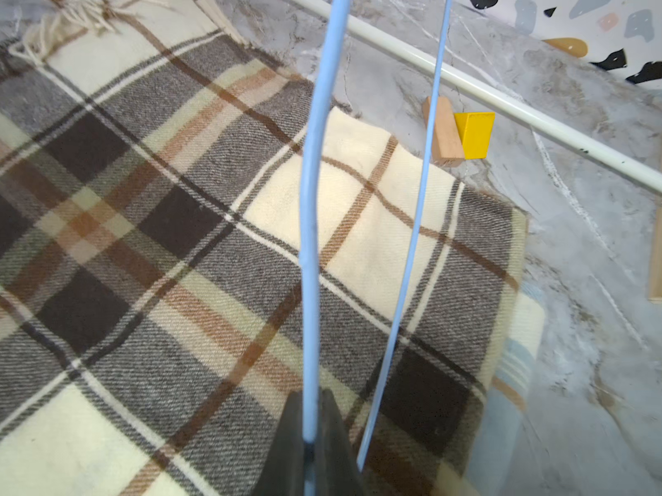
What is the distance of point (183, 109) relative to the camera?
226 millimetres

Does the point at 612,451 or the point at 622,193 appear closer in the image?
the point at 612,451

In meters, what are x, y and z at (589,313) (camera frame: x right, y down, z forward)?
(0.222, 0.052, 0.258)

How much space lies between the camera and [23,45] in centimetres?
21.3

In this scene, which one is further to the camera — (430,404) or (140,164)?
(140,164)

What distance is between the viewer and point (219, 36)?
0.891 ft

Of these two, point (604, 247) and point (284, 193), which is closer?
point (284, 193)

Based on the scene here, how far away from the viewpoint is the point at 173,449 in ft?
0.498

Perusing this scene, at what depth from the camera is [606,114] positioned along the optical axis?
1.152 ft

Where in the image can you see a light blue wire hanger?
(308, 214)

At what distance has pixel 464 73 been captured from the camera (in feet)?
1.025

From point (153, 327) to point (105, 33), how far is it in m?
0.242

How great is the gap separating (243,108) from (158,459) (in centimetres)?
24.3

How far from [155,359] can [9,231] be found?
13.6cm

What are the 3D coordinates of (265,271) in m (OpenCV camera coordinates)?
(-0.047, 0.016, 0.195)

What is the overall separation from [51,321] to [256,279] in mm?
134

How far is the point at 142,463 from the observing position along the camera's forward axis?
0.147 m

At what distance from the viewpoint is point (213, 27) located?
27.5cm
